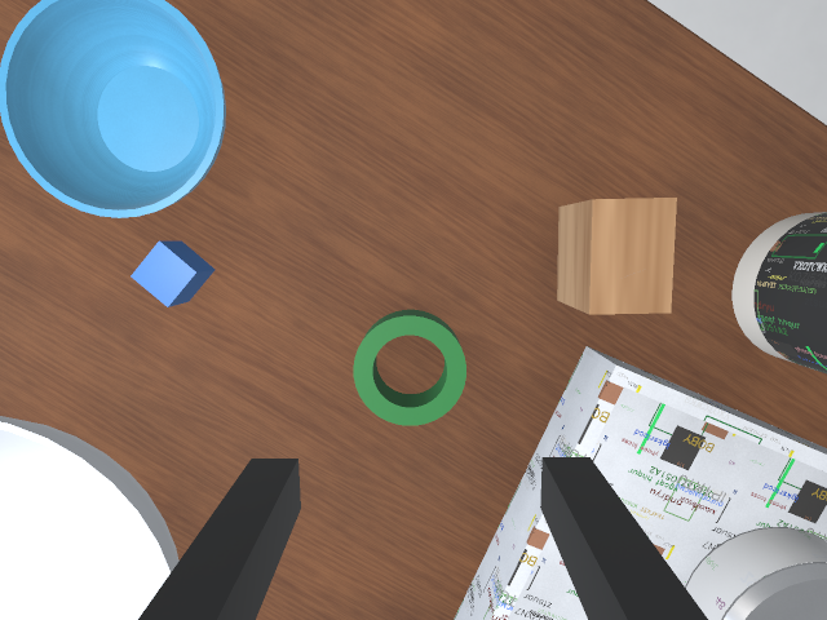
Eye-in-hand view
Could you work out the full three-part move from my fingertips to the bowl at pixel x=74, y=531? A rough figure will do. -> Roughly 17 cm left, 8 cm down and 9 cm forward.
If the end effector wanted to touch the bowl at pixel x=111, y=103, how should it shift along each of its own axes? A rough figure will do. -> The bowl at pixel x=111, y=103 is 13 cm left, 12 cm up and 10 cm forward.
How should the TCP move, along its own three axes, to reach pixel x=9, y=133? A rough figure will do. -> 16 cm left, 10 cm up and 7 cm forward in the gripper frame.
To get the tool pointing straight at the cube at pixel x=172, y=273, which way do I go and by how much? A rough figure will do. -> Move 10 cm left and 5 cm up to align with the cube at pixel x=172, y=273.
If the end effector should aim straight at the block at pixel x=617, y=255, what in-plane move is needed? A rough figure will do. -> Translate 7 cm right and 6 cm up.
